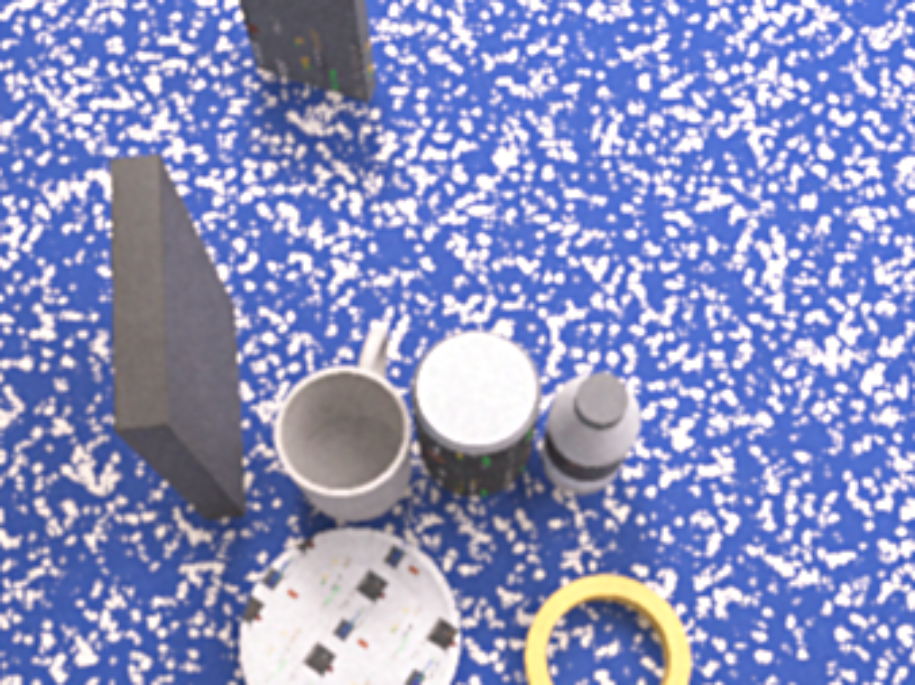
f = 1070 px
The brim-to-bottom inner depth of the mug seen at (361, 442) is 76 millimeters.
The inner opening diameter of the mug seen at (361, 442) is 73 millimeters.
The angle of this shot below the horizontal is 68°.
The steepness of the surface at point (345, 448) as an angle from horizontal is 0°.
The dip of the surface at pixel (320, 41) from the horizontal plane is 90°.
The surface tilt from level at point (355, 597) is 0°.
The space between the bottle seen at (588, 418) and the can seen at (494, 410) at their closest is 7 millimeters.
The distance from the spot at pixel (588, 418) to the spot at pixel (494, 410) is 53 millimeters.
